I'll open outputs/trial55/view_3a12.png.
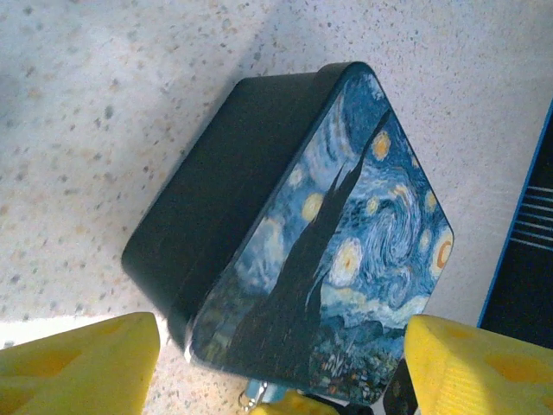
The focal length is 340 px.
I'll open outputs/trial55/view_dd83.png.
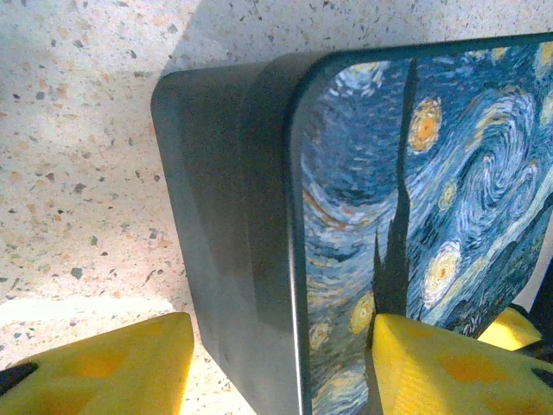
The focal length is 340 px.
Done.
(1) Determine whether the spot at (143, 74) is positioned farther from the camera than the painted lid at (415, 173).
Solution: yes
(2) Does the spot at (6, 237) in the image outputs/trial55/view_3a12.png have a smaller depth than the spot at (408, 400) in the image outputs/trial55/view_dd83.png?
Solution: no
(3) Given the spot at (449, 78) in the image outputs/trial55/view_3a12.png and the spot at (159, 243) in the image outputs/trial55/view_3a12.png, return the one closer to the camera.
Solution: the spot at (159, 243) in the image outputs/trial55/view_3a12.png
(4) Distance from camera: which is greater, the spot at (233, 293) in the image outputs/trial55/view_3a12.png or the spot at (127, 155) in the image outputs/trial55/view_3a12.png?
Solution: the spot at (127, 155) in the image outputs/trial55/view_3a12.png
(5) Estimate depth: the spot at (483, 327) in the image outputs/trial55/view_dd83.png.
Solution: 157 mm
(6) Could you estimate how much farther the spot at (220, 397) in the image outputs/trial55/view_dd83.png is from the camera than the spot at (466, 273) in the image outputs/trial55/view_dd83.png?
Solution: 49 mm
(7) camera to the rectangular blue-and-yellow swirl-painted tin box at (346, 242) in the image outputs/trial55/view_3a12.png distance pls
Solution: 149 mm
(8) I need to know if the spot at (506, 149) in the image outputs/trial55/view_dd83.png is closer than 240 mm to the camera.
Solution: yes
